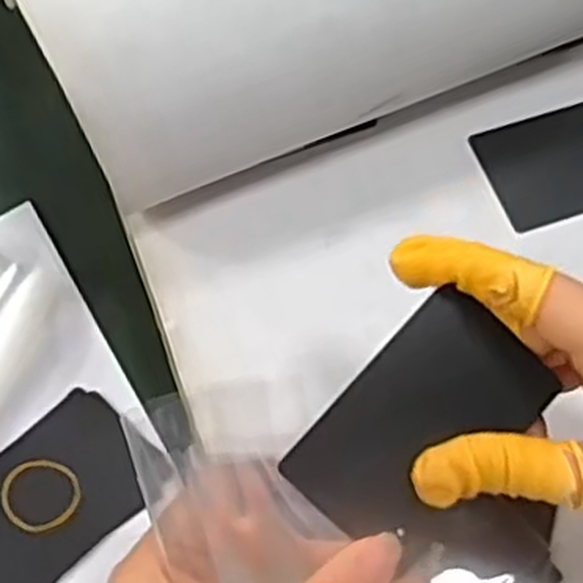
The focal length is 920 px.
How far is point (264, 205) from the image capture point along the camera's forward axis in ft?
1.328

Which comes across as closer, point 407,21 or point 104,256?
point 407,21

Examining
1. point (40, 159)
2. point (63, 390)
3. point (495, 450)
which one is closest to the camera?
point (495, 450)

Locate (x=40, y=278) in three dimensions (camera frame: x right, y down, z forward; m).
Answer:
(-0.117, -0.006, 0.430)

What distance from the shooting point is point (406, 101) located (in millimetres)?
383

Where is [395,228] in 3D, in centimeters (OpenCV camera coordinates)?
(4.5, -2.7, 39.6)

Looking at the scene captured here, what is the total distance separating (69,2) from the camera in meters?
0.343

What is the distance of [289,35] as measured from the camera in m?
0.361

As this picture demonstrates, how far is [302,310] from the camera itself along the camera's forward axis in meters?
0.384

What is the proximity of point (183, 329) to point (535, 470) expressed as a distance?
162 millimetres

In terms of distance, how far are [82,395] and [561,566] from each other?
0.702 ft

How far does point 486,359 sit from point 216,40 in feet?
0.522

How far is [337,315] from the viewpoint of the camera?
38.1cm

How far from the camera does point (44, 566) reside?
1.232ft

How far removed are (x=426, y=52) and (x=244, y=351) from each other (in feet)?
0.464

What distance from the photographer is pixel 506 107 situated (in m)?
0.434

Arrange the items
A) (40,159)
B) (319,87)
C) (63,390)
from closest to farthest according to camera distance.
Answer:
(319,87)
(63,390)
(40,159)

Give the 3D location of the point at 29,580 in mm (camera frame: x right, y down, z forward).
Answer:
(-107, 118, 372)

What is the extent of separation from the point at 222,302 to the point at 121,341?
0.062 m

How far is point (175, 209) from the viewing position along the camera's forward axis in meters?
0.405

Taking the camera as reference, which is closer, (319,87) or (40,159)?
(319,87)

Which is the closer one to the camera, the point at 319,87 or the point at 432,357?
the point at 432,357

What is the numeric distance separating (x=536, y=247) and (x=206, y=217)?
14.5cm
